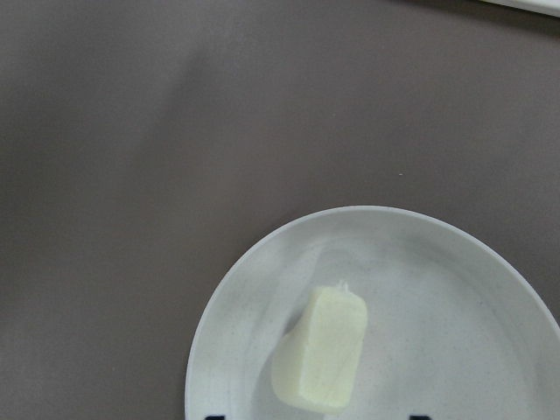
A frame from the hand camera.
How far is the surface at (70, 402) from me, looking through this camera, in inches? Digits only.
11.0

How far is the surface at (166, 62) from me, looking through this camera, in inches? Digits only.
14.2

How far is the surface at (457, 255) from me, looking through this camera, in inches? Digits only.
8.6

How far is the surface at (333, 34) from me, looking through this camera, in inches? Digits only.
12.4

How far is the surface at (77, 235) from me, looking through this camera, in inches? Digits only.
12.8

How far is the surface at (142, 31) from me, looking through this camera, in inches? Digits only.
15.1

